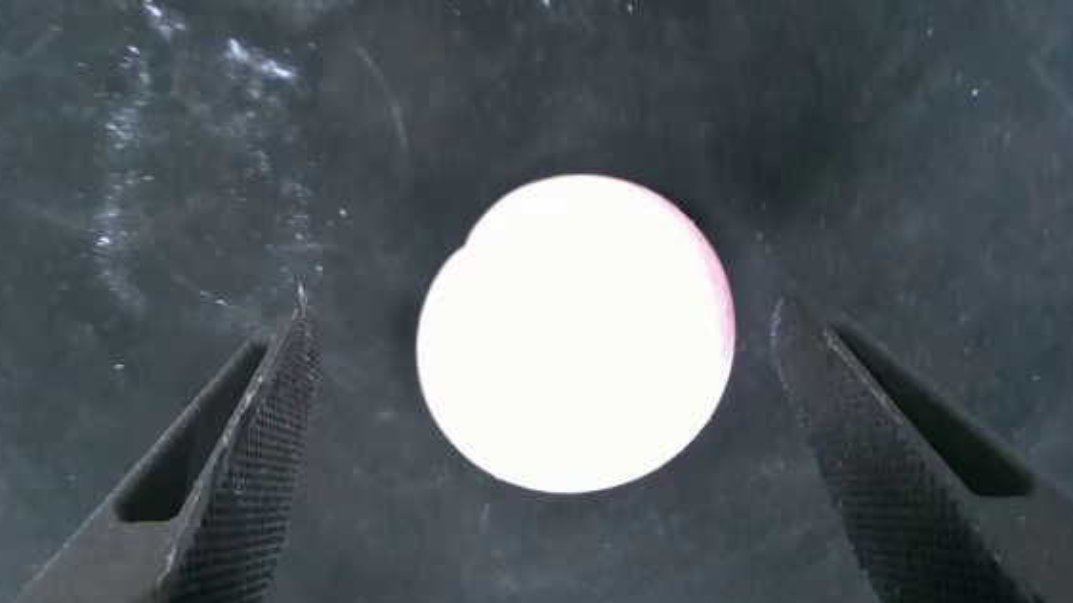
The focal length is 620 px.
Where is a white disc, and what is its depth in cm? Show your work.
Location: (575, 331)
Edges: (478, 464), (681, 213)
Size in the image = √((681 - 478)² + (464 - 213)²) = 323 px
Physical size ≈ 6.4 cm
Depth = focal length × physical size / size in the image = 620 × 6.4 / 323 = 12.3 cm
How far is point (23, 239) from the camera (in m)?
0.15
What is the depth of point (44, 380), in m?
0.16
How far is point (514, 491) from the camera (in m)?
0.18
